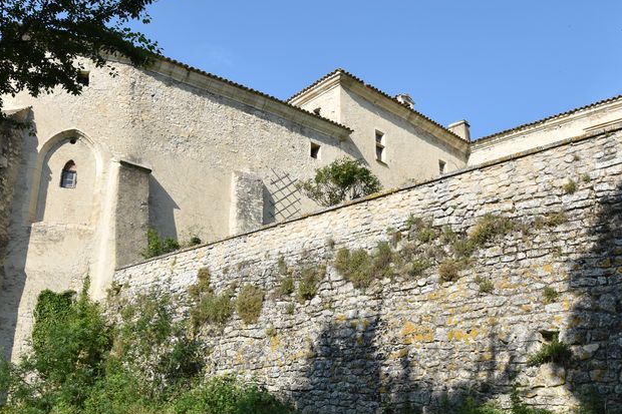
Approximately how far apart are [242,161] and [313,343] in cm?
1080

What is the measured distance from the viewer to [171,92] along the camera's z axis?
19.1 metres

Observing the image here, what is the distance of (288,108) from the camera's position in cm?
2197

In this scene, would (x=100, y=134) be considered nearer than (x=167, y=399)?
No

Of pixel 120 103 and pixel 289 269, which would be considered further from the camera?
pixel 120 103

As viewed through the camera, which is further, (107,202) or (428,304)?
(107,202)

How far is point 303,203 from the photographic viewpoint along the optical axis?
21796 millimetres

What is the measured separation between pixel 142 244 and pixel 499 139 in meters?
17.9

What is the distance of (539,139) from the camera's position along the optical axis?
83.4 feet

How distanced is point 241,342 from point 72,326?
4.76 m

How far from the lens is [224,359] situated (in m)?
12.0

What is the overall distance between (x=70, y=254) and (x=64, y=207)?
1416 millimetres

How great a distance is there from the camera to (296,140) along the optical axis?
72.9 feet

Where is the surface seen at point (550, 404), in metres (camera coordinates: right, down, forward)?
(3.04, 2.51, 7.64)

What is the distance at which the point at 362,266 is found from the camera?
1054 cm

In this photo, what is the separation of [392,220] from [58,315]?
9252 mm

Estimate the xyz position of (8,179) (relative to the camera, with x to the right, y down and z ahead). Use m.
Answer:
(-8.11, -0.73, 15.69)

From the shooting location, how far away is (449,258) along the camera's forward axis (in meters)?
9.48

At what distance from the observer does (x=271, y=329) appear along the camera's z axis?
11445 millimetres

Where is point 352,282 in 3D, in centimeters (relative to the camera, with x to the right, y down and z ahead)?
(74, 134, 1058)

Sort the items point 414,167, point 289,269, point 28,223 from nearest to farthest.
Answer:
point 289,269
point 28,223
point 414,167

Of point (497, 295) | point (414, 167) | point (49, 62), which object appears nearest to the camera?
point (49, 62)

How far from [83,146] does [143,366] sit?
24.2ft
